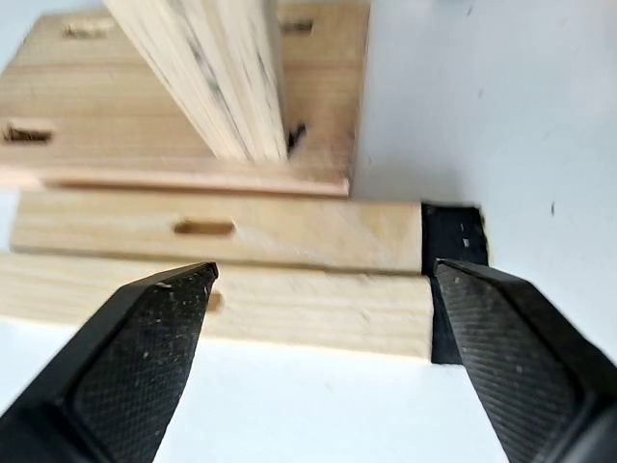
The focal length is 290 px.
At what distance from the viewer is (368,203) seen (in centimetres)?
14.8

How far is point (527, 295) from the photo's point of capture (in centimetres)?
6.5

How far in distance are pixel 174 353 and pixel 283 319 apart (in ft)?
0.22

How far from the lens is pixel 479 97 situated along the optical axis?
0.594ft

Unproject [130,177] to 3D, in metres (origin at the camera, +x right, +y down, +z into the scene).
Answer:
(-0.102, -0.040, 0.160)

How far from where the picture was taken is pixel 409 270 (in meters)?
0.14

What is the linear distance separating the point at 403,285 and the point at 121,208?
0.506 ft

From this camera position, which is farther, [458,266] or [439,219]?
[439,219]

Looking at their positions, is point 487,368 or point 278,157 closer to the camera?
point 487,368

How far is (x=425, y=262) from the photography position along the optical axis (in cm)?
13.8

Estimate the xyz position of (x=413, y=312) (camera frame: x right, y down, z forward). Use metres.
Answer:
(0.043, 0.028, 0.130)

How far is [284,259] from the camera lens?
0.471 ft

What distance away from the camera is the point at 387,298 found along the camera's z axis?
0.13m

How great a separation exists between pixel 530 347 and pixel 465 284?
26 mm

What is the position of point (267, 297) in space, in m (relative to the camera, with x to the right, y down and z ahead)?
(-0.024, 0.023, 0.139)

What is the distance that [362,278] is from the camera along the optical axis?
5.35 inches

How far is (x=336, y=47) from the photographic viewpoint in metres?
0.17

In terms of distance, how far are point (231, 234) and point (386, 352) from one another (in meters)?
0.09

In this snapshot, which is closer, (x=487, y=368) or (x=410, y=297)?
(x=487, y=368)

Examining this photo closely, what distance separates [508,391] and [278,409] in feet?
0.33

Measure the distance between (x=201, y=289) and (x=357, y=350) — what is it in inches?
2.91
